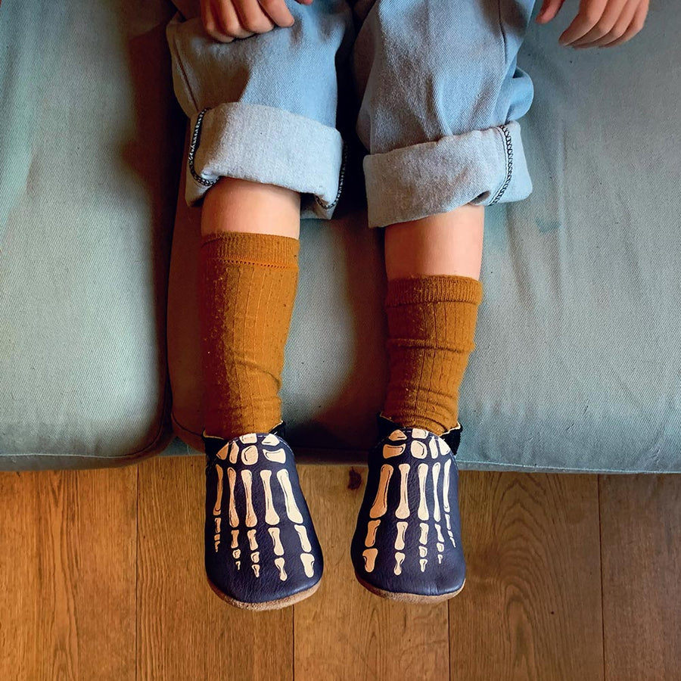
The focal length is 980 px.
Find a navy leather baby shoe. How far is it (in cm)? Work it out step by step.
Position in the image: (411, 517)
Opposite edges: (409, 601), (412, 427)
Size in the image = sqrt((412 - 409)^2 + (601 - 427)^2) = 174 px
Physical size: about 11.5 cm
Depth = focal length * physical size / size in the image = 980 * 11.5 / 174 = 64.8 cm
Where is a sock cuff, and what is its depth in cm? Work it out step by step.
Position in the image: (433, 290)
Opposite edges: (387, 291), (482, 288)
Size in the image = sqrt((482 - 387)^2 + (291 - 288)^2) = 95 px
Physical size: about 6.5 cm
Depth = focal length * physical size / size in the image = 980 * 6.5 / 95 = 67.1 cm
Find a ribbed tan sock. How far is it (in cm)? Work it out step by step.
Position in the image: (244, 327)
Opposite edges: (237, 436), (250, 233)
Size in the image = sqrt((250 - 237)^2 + (436 - 233)^2) = 203 px
Physical size: about 13.8 cm
Depth = focal length * physical size / size in the image = 980 * 13.8 / 203 = 66.6 cm
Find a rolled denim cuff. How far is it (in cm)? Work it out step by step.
Position in the image: (447, 175)
Opposite edges: (367, 193), (524, 157)
Size in the image = sqrt((524 - 367)^2 + (193 - 157)^2) = 161 px
Physical size: about 11.0 cm
Depth = focal length * physical size / size in the image = 980 * 11.0 / 161 = 67.0 cm
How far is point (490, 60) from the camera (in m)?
0.67
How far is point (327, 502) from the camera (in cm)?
89.2
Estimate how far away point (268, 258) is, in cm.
66.6
